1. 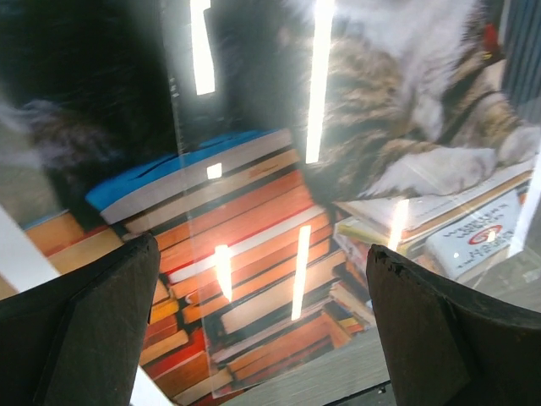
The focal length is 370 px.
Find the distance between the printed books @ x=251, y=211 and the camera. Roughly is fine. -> 168 millimetres
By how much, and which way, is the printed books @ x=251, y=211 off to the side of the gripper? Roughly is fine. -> left by 6 millimetres
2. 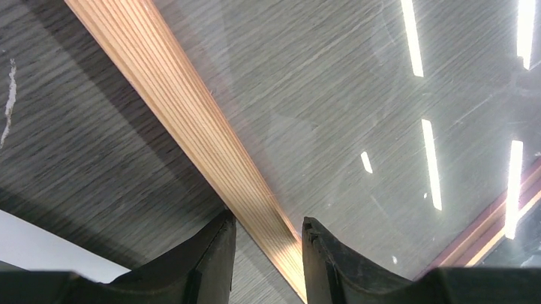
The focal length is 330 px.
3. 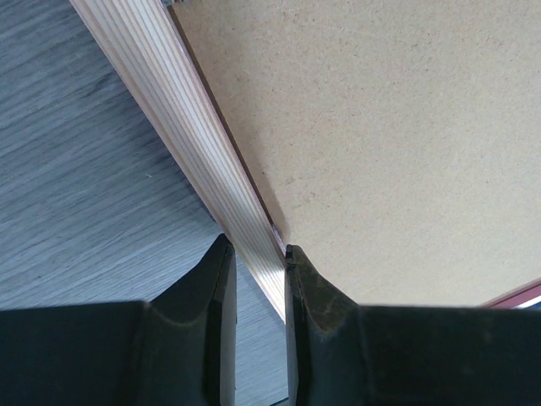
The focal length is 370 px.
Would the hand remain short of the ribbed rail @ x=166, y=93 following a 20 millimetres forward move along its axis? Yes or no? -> no
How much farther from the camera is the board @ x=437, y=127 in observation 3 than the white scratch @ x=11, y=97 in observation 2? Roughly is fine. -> 58 millimetres
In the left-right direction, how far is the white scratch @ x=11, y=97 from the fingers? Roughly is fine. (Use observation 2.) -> left by 72 millimetres
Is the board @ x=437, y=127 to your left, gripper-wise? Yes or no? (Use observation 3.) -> no
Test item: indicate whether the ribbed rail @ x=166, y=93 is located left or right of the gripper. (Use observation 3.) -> left
